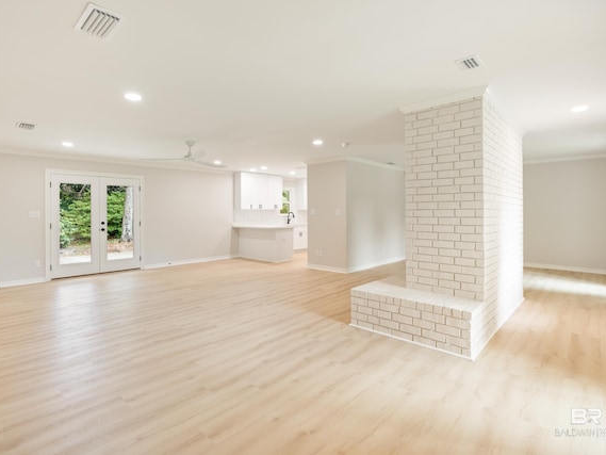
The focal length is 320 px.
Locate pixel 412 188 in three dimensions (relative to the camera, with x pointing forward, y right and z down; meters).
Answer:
(3.47, 1.18, -0.42)

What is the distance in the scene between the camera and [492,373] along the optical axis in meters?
2.56

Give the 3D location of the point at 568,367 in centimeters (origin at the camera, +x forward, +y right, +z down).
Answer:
(267, 220, 116)

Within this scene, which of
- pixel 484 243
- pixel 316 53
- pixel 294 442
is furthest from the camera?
pixel 484 243

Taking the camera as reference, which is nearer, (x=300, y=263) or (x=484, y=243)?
(x=484, y=243)

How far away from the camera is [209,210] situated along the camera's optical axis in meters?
8.59

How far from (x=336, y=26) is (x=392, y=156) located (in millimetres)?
4991

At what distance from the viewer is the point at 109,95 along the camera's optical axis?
10.4ft

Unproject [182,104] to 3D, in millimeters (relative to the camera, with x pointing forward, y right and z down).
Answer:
(3462, -1306, -1325)

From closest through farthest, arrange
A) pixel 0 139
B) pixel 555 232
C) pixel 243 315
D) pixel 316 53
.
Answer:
pixel 316 53 < pixel 243 315 < pixel 0 139 < pixel 555 232

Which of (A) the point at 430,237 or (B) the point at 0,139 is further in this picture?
(B) the point at 0,139

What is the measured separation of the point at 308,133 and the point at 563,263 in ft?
20.7

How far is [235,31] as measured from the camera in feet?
6.81

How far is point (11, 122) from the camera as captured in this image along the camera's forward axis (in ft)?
13.2

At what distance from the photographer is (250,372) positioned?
2.58 meters

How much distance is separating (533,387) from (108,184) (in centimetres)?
770

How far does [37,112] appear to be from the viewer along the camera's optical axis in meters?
3.67

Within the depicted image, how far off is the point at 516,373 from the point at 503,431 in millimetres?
857

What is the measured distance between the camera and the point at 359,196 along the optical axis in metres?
7.11

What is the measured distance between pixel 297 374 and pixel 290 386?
0.59 feet

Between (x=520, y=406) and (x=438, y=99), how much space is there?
273 cm

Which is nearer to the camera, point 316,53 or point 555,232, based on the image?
point 316,53

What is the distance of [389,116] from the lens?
3.91 m
